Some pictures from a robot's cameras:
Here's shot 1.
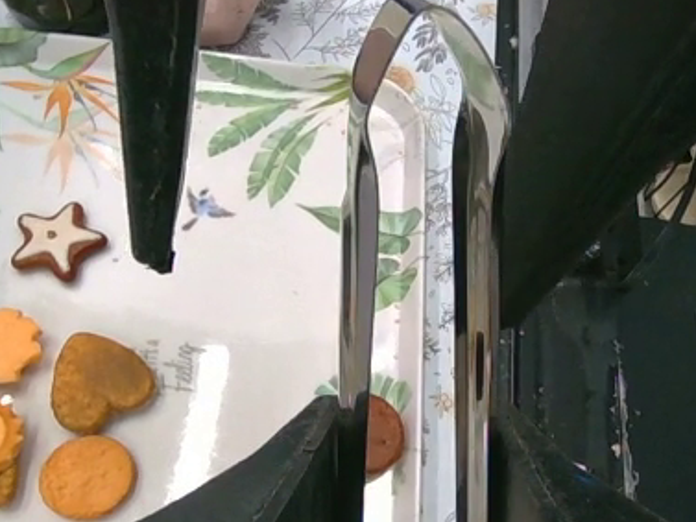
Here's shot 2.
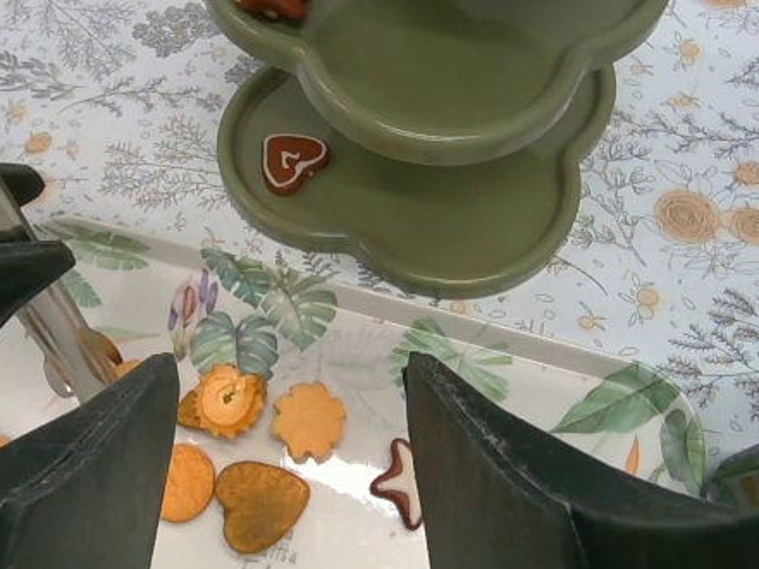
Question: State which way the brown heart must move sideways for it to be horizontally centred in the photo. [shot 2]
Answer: right

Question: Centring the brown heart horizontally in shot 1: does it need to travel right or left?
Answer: right

